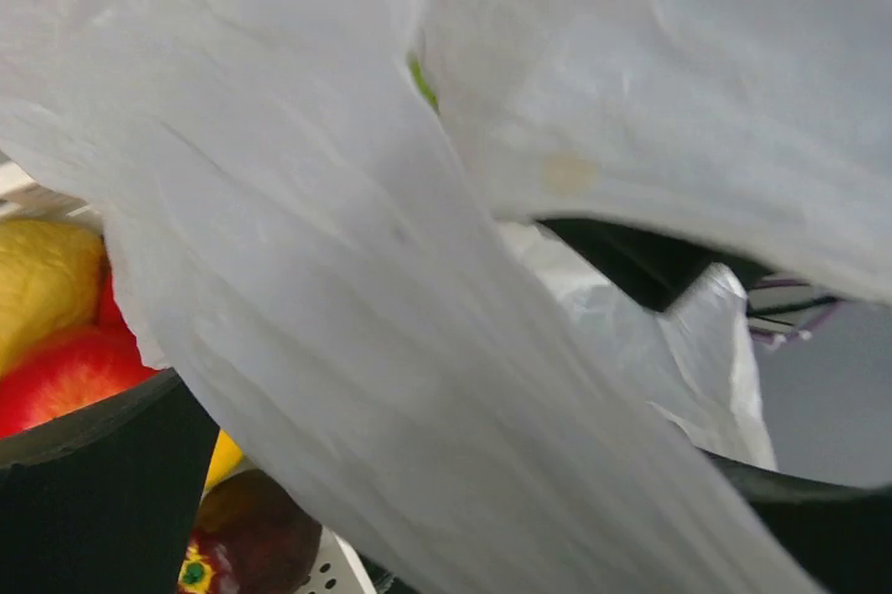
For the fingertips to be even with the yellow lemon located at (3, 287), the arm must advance 3 inches.
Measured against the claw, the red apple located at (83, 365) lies left.
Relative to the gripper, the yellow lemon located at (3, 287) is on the left.
